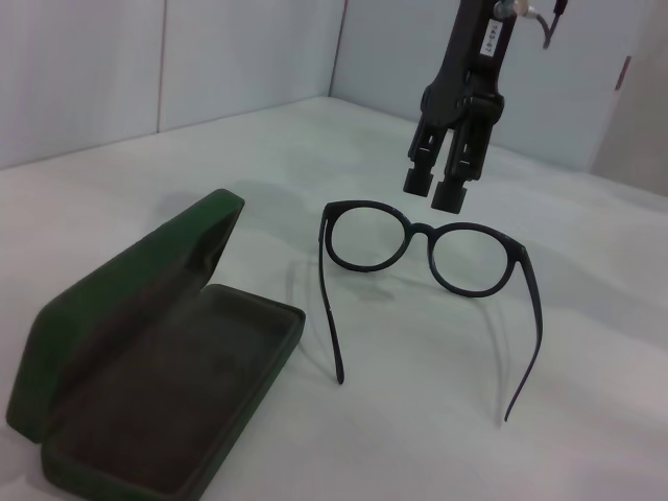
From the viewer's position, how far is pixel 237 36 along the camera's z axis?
713mm

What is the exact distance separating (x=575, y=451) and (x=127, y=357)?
0.235 metres

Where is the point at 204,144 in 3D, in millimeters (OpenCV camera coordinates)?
(-128, -113, 660)

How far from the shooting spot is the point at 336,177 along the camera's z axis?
65.3 cm

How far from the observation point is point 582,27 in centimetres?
79.7

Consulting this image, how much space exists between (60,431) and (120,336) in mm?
45

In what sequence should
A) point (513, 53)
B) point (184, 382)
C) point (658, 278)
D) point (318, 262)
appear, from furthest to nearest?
point (513, 53) → point (658, 278) → point (318, 262) → point (184, 382)

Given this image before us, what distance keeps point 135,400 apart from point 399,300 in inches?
8.33

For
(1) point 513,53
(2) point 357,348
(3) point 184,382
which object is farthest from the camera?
(1) point 513,53

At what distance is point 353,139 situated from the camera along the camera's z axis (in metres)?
0.792

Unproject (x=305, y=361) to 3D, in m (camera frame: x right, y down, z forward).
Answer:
(-0.012, 0.062, 0.362)

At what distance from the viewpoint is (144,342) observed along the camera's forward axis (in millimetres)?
326

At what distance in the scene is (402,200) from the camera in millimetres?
627

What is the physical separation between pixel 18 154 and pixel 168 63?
18.4 cm

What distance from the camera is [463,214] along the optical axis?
62.7cm

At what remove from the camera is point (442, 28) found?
0.870 metres

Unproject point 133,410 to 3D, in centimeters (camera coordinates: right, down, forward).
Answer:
(-8.6, 7.0, 28.5)

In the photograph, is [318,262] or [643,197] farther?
[643,197]

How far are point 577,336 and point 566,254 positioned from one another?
152 mm

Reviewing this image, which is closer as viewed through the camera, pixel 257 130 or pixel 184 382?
pixel 184 382

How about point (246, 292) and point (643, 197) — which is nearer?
point (246, 292)

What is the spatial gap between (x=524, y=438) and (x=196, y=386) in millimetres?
173

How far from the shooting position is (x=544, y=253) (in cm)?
57.6
